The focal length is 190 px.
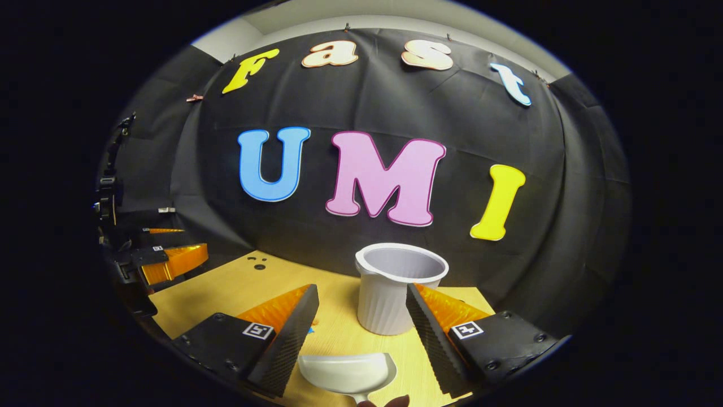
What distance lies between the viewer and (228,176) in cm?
68.4

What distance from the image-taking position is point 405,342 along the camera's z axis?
350mm

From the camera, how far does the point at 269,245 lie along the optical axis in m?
0.732

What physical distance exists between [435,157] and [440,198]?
15.3 cm

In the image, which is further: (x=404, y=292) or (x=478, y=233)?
(x=478, y=233)

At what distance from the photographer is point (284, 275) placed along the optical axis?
0.637 m

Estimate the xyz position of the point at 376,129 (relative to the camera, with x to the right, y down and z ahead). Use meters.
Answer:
(0.046, -0.293, 0.546)

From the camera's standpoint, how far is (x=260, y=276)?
0.583 m

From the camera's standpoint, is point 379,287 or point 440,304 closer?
point 440,304

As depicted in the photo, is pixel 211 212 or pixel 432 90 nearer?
pixel 432 90

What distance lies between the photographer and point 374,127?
0.545 metres

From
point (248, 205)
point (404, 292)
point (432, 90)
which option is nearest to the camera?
point (404, 292)

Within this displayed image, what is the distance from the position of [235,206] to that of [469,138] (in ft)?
3.396

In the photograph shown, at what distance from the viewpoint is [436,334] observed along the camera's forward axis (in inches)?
2.70

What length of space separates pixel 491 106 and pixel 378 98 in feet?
1.444

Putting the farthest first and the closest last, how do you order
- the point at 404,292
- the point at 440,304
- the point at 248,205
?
the point at 248,205
the point at 404,292
the point at 440,304

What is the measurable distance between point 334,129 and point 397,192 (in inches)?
12.97

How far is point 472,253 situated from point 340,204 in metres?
0.555

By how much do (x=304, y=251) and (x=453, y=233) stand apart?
1.948ft

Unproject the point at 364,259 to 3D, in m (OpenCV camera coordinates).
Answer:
(0.003, 0.135, 0.399)

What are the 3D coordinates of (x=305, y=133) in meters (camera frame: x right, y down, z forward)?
(-0.205, -0.300, 0.573)

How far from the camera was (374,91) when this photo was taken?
0.509m

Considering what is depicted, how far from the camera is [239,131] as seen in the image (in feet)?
2.036
